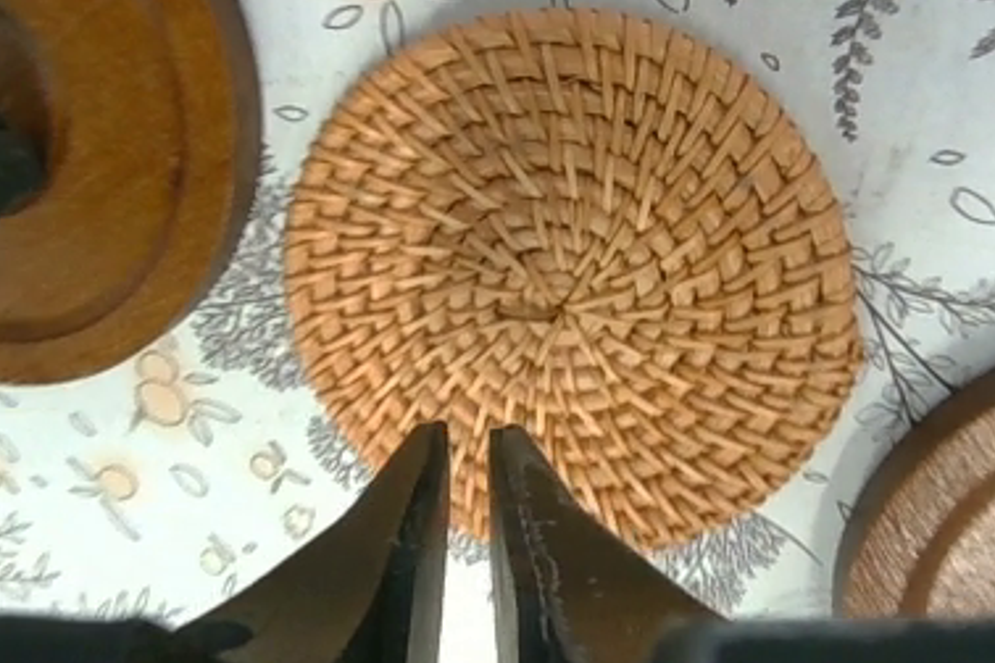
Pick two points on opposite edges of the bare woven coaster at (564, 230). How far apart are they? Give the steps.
True size ≈ 9.5 cm
Opposite edges: (288, 278), (851, 278)
Size in pixels = 851 − 288 = 563 px
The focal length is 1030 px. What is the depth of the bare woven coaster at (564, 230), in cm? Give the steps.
Distance = focal length × true size / size in pixels = 1030 × 9.5 / 563 = 17.4 cm
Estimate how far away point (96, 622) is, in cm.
3.4
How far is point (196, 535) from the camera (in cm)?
21.8
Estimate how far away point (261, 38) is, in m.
0.176
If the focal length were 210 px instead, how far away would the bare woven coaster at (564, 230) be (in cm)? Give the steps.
Distance = focal length × true size / size in pixels = 210 × 9.5 / 563 = 3.5 cm
